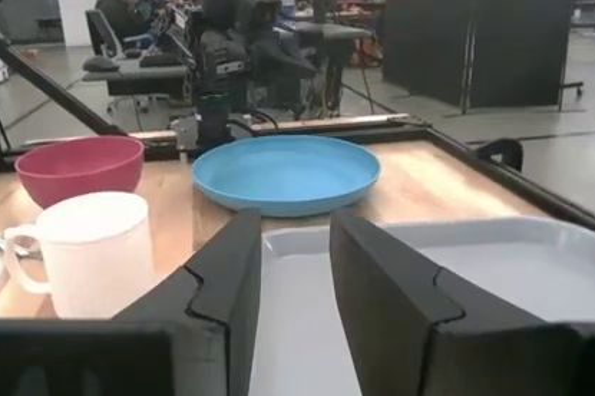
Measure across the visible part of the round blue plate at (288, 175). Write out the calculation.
Physical span ≈ 23.9 cm
Edges: (194, 176), (377, 176)
Apparent span = 377 − 194 = 183 px
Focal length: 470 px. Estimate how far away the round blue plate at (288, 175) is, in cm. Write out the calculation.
Distance = focal length × physical span / apparent span = 470 × 23.9 / 183 = 61.4 cm
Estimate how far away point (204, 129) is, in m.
0.75
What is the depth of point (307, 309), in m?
0.39
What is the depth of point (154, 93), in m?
1.32
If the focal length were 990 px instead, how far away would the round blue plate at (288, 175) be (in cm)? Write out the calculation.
Distance = focal length × physical span / apparent span = 990 × 23.9 / 183 = 129.3 cm
